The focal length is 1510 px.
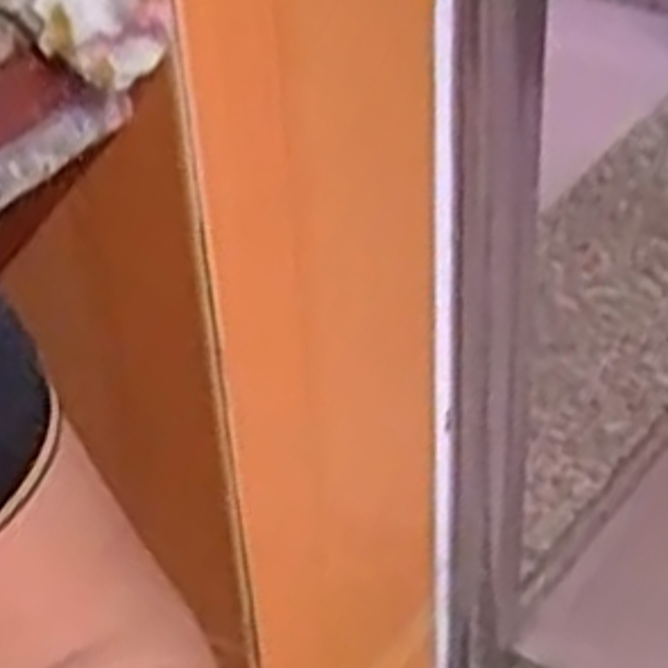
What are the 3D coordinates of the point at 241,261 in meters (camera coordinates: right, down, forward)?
(-0.039, -0.030, 0.638)

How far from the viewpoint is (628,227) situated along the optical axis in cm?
137.6

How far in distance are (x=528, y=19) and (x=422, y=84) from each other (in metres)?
0.07

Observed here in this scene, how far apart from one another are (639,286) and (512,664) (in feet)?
1.32

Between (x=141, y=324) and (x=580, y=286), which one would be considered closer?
(x=141, y=324)

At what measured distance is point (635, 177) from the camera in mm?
1413

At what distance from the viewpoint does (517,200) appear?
0.76 metres

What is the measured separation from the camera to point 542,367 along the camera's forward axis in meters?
1.21

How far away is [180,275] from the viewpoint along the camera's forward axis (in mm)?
608

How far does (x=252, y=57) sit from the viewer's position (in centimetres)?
57.8

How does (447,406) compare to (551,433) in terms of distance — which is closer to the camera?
(447,406)

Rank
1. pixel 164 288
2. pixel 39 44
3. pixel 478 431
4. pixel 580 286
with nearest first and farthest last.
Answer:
pixel 39 44 → pixel 164 288 → pixel 478 431 → pixel 580 286

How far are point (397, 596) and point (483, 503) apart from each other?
0.10 m

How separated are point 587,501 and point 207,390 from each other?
1.807 feet

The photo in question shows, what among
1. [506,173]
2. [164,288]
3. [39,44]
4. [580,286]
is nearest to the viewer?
[39,44]

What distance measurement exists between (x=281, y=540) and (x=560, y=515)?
435mm

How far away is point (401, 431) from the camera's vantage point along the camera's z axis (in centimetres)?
74.8

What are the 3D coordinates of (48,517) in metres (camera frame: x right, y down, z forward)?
(-0.064, 0.041, 0.336)

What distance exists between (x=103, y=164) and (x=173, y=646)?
293 mm

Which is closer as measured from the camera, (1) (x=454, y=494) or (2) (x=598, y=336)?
(1) (x=454, y=494)

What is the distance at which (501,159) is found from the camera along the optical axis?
0.76 metres

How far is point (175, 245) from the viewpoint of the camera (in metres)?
0.60

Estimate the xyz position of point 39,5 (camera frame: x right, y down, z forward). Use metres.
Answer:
(-0.094, -0.104, 0.499)
